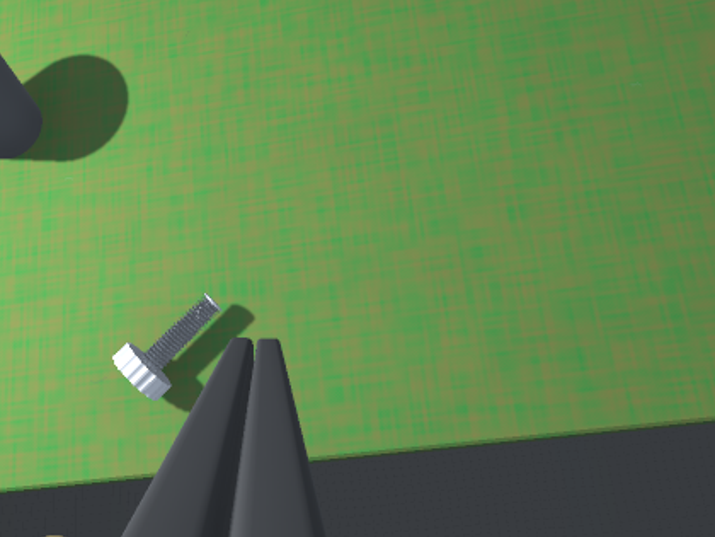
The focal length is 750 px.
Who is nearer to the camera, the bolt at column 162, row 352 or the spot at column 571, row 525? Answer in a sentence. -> From the camera's viewpoint, the closer of the bolt at column 162, row 352 and the spot at column 571, row 525 is the bolt at column 162, row 352.
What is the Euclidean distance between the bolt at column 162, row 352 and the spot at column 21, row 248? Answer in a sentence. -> The real-world distance between the bolt at column 162, row 352 and the spot at column 21, row 248 is approximately 0.146 metres.
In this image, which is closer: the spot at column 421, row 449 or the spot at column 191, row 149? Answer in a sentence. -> Comparing the spot at column 421, row 449 with the spot at column 191, row 149, the nearer to the camera is the spot at column 421, row 449.
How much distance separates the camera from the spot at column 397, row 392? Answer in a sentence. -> Seen from the camera, the spot at column 397, row 392 lies at a depth of 0.453 metres.
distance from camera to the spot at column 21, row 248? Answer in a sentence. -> The depth of the spot at column 21, row 248 is 0.507 metres.
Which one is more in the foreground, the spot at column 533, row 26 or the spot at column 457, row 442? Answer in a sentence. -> Of the two, the spot at column 533, row 26 and the spot at column 457, row 442, the one nearest the camera is the spot at column 457, row 442.
